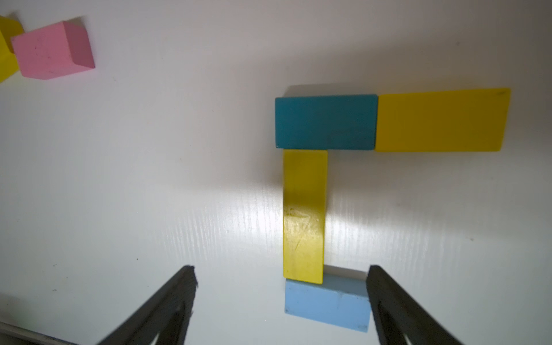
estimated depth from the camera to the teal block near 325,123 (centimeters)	12
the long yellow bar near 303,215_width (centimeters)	3
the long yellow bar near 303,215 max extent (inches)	4
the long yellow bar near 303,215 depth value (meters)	0.13
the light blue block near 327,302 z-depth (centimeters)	14
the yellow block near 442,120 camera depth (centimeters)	10
